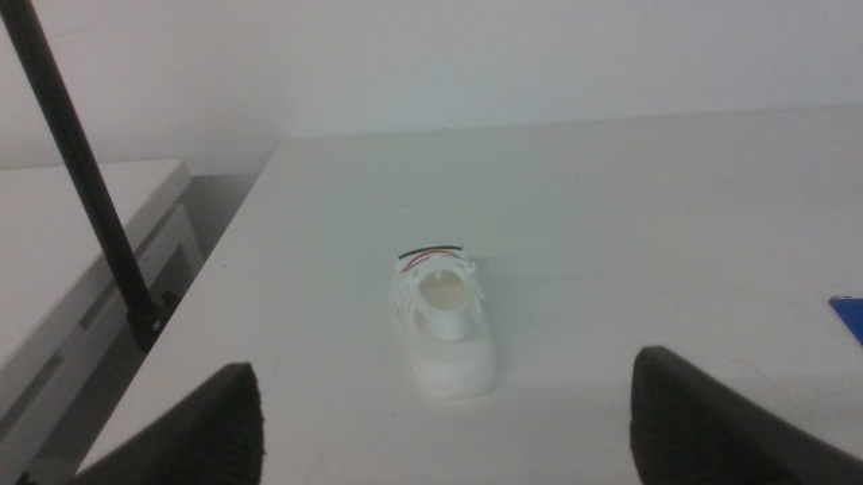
> Not the pixel distance, the real one: how far is the shoe at pixel [444, 324] from the black pole at pixel [88, 190]? Tell me briefly.
Around 28.3 cm.
> Would the shoe go between two walls 6.1 cm apart?
yep
> Would you say the black pole or the shoe is farther from the camera? Tell me briefly.
The black pole is farther.
